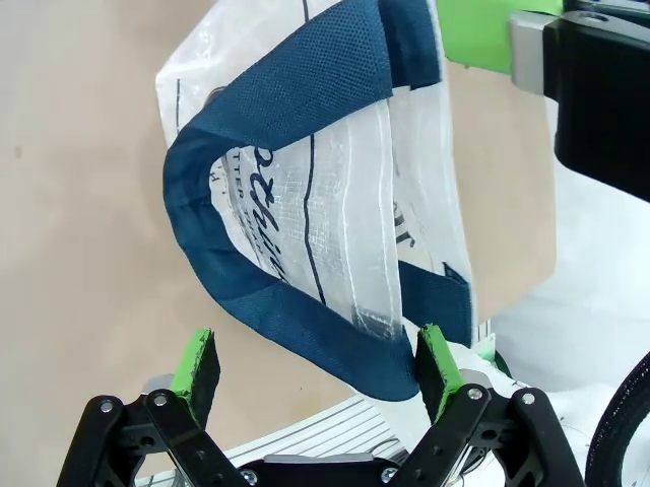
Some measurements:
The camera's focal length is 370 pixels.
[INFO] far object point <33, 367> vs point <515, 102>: Point <515, 102>
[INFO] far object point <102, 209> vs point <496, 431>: Point <102, 209>
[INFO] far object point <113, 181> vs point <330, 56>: Point <113, 181>
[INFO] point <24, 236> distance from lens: 27.3 cm
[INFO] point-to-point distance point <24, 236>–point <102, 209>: 8.9 cm
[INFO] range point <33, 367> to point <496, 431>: 41.9 cm
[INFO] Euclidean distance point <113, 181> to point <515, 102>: 60.2 cm
